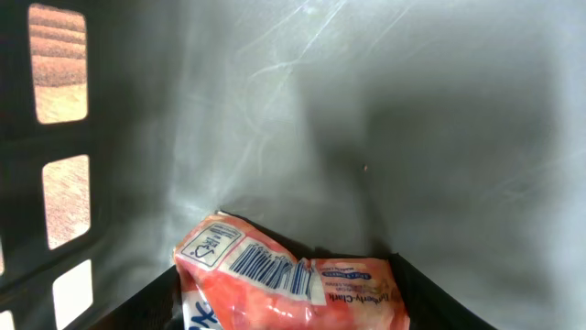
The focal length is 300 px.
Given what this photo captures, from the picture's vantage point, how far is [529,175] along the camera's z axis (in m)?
0.084

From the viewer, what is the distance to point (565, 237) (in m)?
0.087

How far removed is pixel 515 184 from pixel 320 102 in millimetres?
61

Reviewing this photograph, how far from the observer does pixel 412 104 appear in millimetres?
83

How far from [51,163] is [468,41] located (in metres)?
0.113

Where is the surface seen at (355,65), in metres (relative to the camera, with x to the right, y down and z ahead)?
(0.017, -0.028, 0.083)

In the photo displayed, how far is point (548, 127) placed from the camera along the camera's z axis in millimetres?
80

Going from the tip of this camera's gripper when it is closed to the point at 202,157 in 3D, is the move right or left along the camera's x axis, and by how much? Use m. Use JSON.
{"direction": "left", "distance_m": 0.029}

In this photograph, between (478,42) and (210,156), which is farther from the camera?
(210,156)

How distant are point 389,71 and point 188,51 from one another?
0.195ft

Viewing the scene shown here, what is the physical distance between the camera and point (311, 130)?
9.1 cm

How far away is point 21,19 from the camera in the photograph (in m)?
0.062

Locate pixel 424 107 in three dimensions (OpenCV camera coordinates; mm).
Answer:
(37, -16, 83)

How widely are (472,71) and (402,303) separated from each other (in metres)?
0.065

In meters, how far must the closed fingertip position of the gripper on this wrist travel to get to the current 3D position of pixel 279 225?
0.016

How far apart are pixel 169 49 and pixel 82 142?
36 millimetres

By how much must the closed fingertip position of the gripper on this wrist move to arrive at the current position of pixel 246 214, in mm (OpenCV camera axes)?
(-15, -17, 8)

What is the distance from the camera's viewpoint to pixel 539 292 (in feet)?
0.306

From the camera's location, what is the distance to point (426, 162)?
0.287ft

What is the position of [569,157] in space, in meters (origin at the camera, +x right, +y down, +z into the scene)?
(0.076, -0.002, 0.081)

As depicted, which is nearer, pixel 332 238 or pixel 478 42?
pixel 478 42

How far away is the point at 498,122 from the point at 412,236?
0.042 meters

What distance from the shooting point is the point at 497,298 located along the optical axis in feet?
0.316
